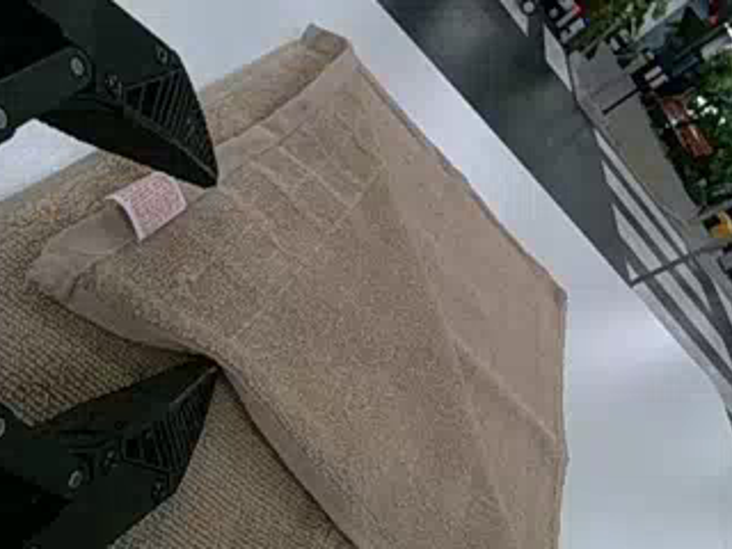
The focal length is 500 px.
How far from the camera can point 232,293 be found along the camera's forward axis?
0.241 m

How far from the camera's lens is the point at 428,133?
47.2cm

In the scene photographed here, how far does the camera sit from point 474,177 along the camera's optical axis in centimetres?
49.6

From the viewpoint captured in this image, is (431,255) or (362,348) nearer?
(362,348)

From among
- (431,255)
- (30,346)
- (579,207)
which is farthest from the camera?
(579,207)

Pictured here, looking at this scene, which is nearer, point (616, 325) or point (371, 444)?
point (371, 444)

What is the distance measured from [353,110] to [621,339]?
1.359ft

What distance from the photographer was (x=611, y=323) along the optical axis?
565mm

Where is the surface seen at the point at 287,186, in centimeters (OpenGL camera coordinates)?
(-4.6, 5.3, -29.9)

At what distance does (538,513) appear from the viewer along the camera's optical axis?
0.318 meters

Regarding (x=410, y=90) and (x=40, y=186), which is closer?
(x=40, y=186)

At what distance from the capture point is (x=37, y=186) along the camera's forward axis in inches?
8.43

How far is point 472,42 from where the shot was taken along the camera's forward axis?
4066mm

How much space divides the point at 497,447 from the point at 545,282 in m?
0.224

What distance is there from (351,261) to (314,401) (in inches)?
3.72

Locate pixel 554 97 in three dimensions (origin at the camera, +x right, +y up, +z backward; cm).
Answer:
(205.2, 192.7, -522.8)

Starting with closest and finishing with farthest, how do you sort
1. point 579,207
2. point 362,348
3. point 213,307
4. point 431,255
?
point 213,307, point 362,348, point 431,255, point 579,207

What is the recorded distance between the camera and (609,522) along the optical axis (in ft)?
1.220

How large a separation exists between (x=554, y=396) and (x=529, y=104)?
4.482 metres

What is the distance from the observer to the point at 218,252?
0.247 m

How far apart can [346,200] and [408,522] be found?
0.636 feet

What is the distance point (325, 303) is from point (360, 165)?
0.124m

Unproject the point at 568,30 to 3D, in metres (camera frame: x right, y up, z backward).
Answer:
(3.328, 4.007, -7.866)
